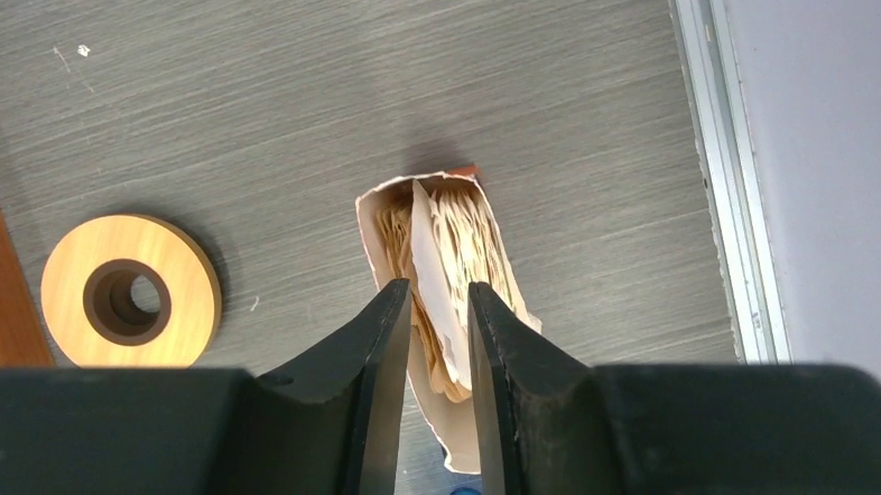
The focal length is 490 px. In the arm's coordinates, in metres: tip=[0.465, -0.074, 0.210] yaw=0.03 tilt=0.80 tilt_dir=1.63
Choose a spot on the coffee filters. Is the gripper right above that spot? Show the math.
Coffee filters: at (456, 251)
Where the gripper would land: (441, 266)
Gap right in the image ≈ 0.006 m
Gap up in the image ≈ 0.006 m
Image right, in the arm's axes = (cos(yaw), sin(yaw)) = (cos(0.03), sin(0.03)) = (1.000, 0.030)
Image up, in the arm's axes = (-sin(yaw), cos(yaw)) = (-0.030, 1.000)
Move = gap right × image right + gap up × image up = 0.006 × (1.000, 0.030) + 0.006 × (-0.030, 1.000) = (0.006, 0.006) m
New position = tip + move = (0.465, -0.074) + (0.006, 0.006) = (0.471, -0.068) m
Length of the move = √(0.006² + 0.006²) = 0.008 m
Lined up (within 0.02 m)? 0.008 < 0.02, so yes
